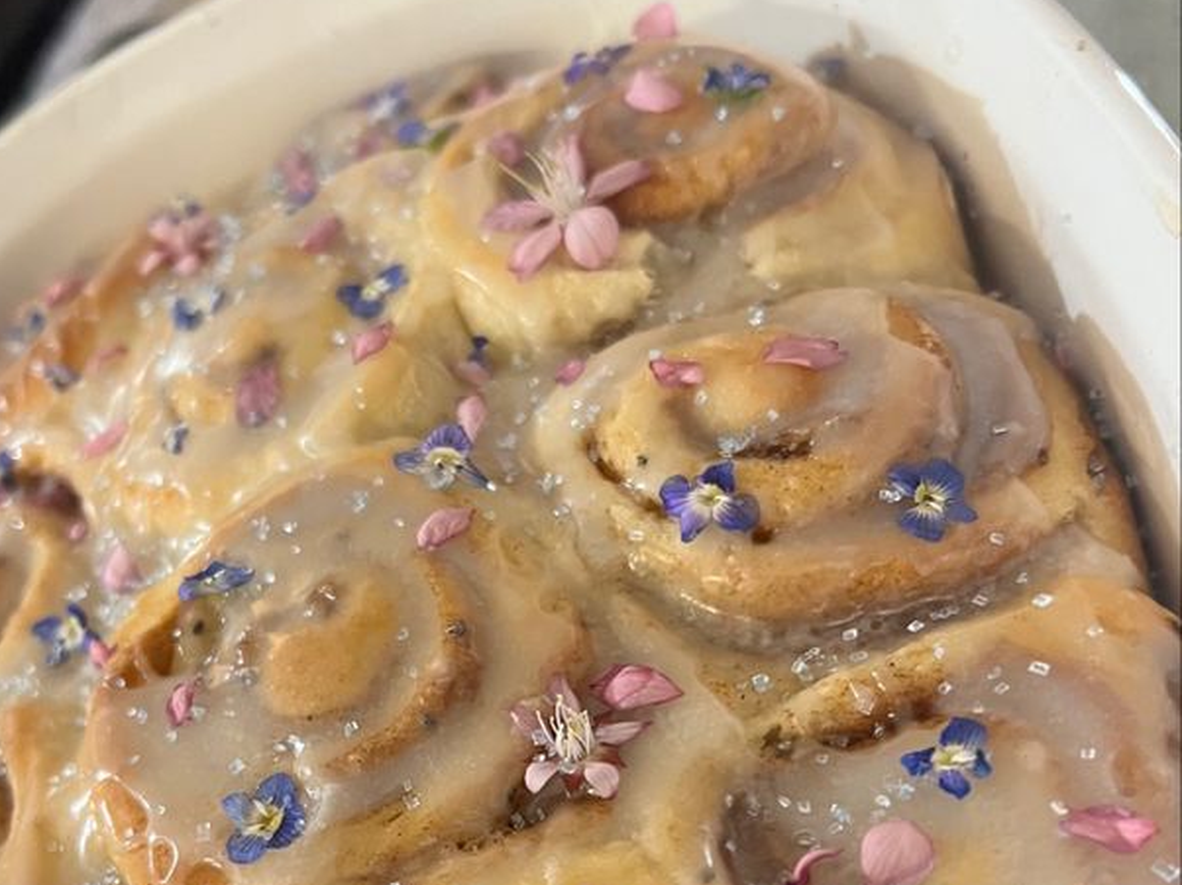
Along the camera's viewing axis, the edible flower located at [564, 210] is 381 millimeters out.
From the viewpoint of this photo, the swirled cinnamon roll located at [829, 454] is 345 millimeters away.
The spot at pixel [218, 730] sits 347 millimeters from the camera.
